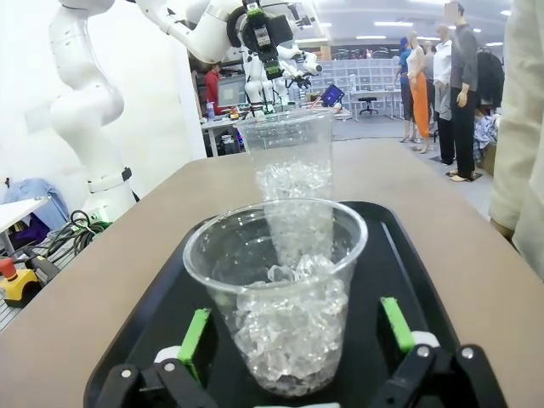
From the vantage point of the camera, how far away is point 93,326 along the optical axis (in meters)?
0.25

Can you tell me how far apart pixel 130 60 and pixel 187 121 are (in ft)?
1.73

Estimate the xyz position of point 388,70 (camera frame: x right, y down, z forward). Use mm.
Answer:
(2310, -2700, 5141)

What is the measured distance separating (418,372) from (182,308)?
22.4 cm

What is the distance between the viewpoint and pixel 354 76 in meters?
5.25

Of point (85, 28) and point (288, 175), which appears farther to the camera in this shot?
point (85, 28)

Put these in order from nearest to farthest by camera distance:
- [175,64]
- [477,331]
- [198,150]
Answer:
1. [477,331]
2. [175,64]
3. [198,150]

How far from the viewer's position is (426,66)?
3425mm

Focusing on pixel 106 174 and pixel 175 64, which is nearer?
pixel 106 174

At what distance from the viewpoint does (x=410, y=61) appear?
11.359 ft

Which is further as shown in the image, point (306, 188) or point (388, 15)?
point (388, 15)

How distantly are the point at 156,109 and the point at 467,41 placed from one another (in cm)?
272.2

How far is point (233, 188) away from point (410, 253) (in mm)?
368

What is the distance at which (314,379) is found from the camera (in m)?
0.16

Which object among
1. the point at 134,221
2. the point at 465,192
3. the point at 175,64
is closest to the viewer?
the point at 134,221

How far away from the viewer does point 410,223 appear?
0.33 meters

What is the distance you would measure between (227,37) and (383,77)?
18.309 feet

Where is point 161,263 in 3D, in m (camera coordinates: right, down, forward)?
(-0.124, 0.058, 0.348)

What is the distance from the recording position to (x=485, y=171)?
2978 mm

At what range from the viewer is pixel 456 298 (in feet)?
0.67

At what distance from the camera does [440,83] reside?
2971 mm

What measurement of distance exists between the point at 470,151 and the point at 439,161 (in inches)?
27.07

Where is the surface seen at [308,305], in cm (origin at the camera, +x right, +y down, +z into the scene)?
(1.8, 4.0, 13.1)
